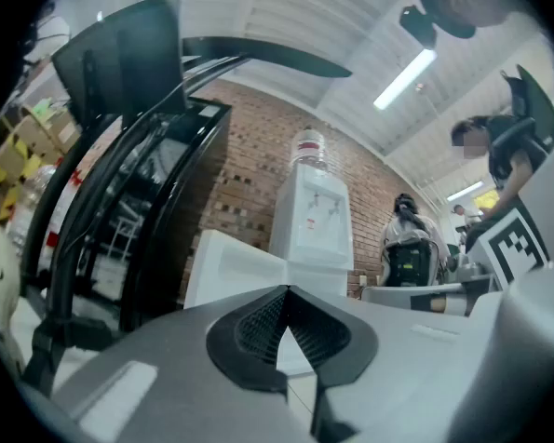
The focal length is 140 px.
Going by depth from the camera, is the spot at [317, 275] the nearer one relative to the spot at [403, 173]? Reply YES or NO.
YES

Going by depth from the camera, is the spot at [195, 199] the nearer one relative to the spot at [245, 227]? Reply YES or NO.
YES

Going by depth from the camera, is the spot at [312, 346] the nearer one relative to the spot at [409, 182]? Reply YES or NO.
YES

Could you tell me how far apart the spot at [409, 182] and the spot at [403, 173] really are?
0.292 m

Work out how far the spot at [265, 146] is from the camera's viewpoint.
1.088 m

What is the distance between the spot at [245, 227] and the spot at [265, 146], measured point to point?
0.721 m

